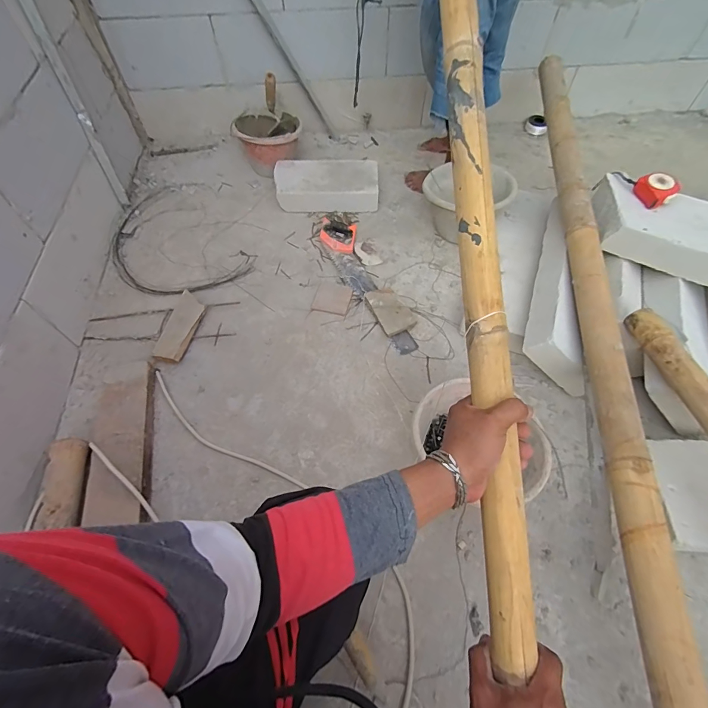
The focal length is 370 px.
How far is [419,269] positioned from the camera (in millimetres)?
1119

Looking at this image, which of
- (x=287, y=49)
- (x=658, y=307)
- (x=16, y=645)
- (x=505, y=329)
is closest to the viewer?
(x=16, y=645)

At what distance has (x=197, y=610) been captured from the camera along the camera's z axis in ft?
0.786

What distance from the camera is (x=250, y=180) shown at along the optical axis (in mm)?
1337

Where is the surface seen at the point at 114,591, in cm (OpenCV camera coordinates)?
(-11.5, 11.4, 17.8)

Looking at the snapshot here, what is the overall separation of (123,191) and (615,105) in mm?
1901

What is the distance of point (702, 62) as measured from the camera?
1.429 metres

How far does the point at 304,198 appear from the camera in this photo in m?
1.227

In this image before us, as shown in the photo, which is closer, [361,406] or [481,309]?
[481,309]

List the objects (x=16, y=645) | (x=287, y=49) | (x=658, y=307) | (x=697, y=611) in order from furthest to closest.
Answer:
(x=287, y=49), (x=658, y=307), (x=697, y=611), (x=16, y=645)

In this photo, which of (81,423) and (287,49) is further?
(287,49)

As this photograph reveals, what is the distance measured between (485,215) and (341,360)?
60.0 cm

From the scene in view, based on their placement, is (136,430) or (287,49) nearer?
(136,430)

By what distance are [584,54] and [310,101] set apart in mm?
1022

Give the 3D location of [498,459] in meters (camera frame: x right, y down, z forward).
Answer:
(0.144, 0.105, 0.369)

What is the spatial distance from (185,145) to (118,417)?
3.786 feet

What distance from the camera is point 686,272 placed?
2.811ft

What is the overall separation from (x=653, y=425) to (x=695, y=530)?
0.217 m

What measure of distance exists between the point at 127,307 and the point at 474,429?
1.043 metres

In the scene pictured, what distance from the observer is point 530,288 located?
0.949 meters

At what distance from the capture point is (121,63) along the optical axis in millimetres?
1219

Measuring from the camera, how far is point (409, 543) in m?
0.369

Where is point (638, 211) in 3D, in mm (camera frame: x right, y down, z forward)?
(657, -330, 856)
